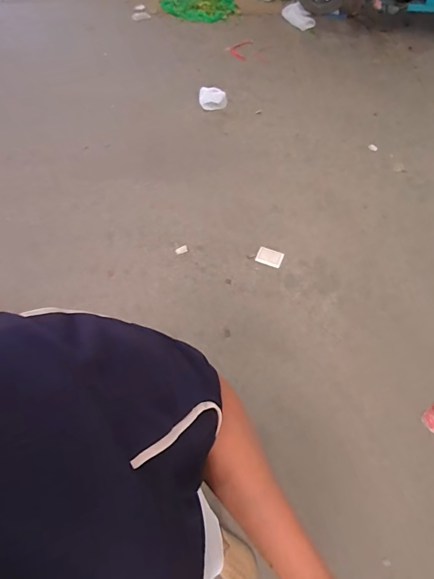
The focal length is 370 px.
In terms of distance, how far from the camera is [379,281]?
5.200 ft

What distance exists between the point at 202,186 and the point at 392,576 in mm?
1688

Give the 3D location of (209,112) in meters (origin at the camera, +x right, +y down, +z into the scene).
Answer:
(-0.040, -1.096, 2.198)

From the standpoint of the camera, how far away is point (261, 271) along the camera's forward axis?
1657 millimetres

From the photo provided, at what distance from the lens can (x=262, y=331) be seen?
150.9 cm

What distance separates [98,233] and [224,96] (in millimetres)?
1145

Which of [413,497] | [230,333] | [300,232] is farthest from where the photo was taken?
[300,232]

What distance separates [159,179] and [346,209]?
990 mm

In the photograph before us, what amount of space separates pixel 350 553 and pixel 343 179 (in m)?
1.627

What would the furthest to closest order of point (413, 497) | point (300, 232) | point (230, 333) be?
point (300, 232)
point (230, 333)
point (413, 497)

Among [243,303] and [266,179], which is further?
[266,179]

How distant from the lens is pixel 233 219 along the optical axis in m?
1.783

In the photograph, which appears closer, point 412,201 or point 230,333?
point 230,333

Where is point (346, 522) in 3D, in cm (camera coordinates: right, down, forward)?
(40.7, 70.6, 117.0)

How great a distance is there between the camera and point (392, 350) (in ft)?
4.610

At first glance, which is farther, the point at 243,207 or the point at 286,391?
the point at 243,207

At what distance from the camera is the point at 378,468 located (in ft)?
3.989

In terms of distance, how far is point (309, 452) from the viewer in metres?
1.260

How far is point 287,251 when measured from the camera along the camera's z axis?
170.4 centimetres

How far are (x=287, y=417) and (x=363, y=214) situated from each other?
1070mm

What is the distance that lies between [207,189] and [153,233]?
36.1 centimetres

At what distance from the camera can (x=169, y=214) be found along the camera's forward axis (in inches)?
72.55

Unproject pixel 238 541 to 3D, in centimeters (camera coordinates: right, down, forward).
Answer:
(7.4, 71.7, 114.8)
